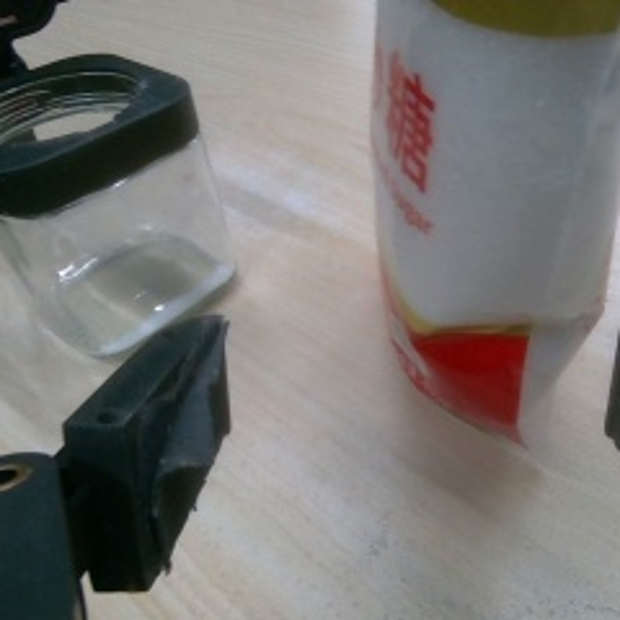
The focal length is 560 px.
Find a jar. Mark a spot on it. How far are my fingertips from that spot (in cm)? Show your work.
Where the fingertips would meet: at (410, 342), depth ≈ 11.2 cm
Jar: at (63, 148), depth ≈ 15.6 cm
Forward = object depth - fingertip depth = 15.6 - 11.2 = 4.4 cm
Right of the fingertips ≈ -9.3 cm
Down from the fingertips ≈ -5.2 cm
Straight-line distance = √(forward² + right² + down²) = √(4.4² + (-9.3)² + (-5.2)²) = 11.5 cm
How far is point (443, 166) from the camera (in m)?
0.108
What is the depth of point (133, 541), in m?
0.067
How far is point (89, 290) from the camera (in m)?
0.194
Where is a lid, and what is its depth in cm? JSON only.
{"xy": [27, 174], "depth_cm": 15.1}
